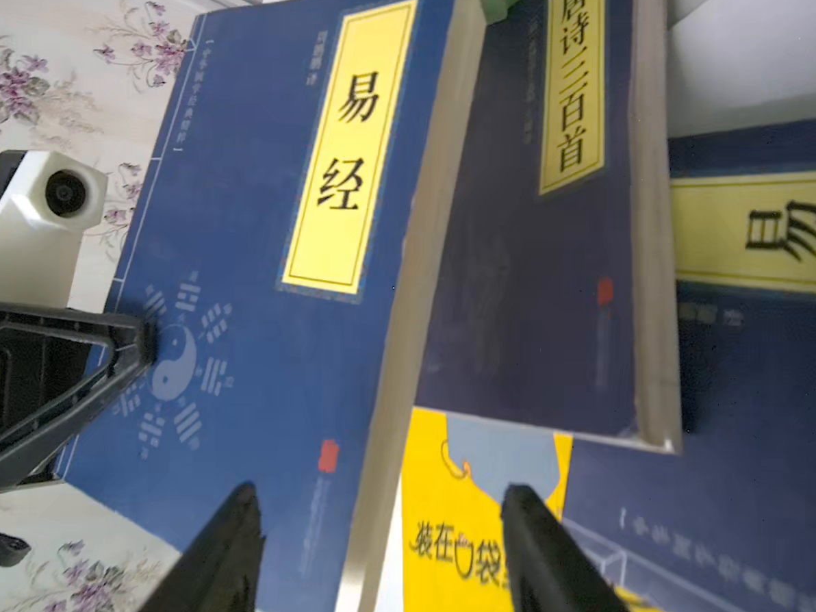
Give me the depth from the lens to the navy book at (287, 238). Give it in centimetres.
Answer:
15.2
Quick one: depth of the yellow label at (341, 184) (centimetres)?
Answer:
14.6
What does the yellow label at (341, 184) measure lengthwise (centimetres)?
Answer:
9.1
